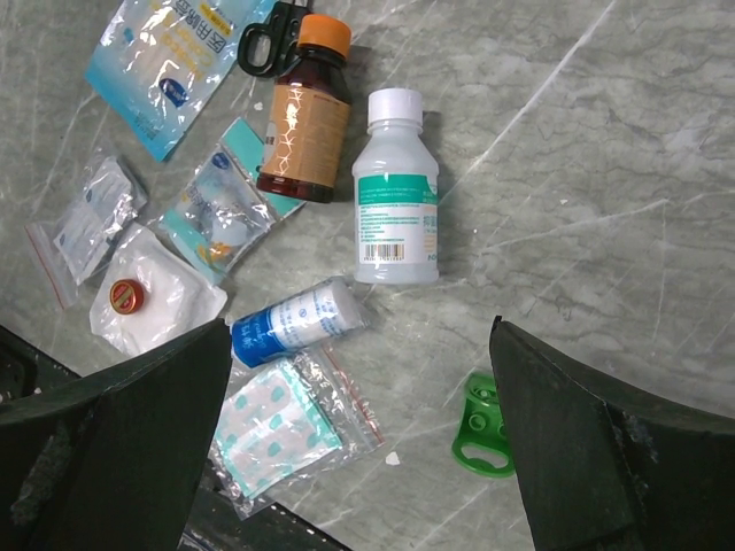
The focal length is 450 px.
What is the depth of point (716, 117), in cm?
20.8
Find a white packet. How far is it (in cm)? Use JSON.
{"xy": [179, 301], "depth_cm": 31.4}
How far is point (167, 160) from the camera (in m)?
0.33
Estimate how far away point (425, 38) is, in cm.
25.6
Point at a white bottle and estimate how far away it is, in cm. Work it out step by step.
Position in the image: (394, 171)
Edge pixels: (395, 88), (395, 284)
Span in the image = 284 − 88 = 196 px
True span ≈ 9.9 cm
Depth = focal length × true span ÷ span in the image = 450 × 9.9 ÷ 196 = 22.7 cm
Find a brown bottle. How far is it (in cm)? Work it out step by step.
Position in the image: (312, 100)
Edge pixels: (273, 99), (348, 114)
Span in the image = √((348 − 273)² + (114 − 99)²) = 76 px
True span ≈ 4.1 cm
Depth = focal length × true span ÷ span in the image = 450 × 4.1 ÷ 76 = 24.3 cm
